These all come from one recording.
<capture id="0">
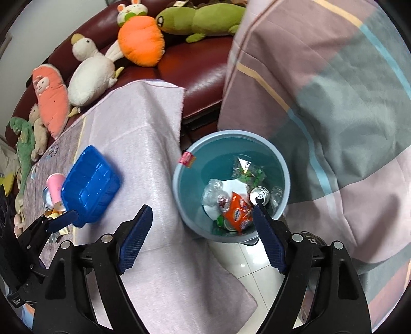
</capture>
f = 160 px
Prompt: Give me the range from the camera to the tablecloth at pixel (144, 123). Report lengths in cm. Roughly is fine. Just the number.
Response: 33

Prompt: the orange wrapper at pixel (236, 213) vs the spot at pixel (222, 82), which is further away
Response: spot at pixel (222, 82)

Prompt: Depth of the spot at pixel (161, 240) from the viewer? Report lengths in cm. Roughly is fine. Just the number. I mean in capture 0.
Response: 22

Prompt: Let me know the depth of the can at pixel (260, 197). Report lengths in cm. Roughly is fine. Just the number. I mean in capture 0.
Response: 39

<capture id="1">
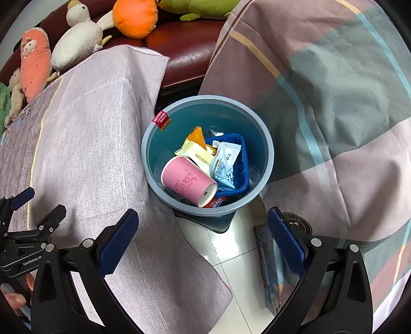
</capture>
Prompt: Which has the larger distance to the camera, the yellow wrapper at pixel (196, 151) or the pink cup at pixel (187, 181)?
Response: yellow wrapper

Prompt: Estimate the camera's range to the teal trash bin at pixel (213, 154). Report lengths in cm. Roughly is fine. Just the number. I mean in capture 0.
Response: 38

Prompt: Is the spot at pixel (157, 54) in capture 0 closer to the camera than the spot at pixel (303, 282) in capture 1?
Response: No.

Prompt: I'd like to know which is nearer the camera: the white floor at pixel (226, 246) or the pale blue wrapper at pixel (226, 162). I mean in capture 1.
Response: pale blue wrapper

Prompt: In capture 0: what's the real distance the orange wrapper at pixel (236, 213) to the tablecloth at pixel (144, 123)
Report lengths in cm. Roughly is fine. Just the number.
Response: 31

